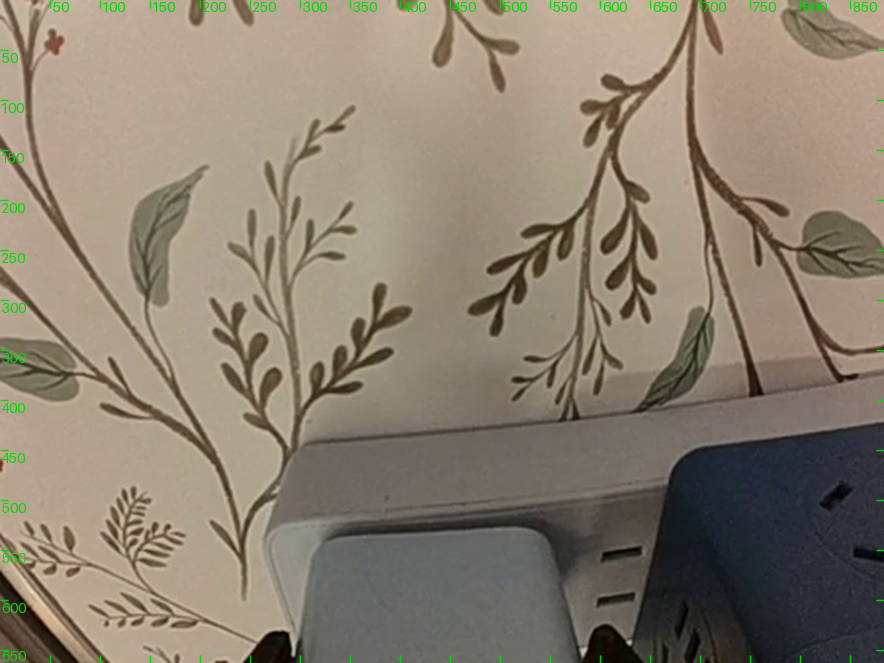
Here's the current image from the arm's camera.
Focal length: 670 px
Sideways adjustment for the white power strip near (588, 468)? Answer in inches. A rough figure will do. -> 1 inch right.
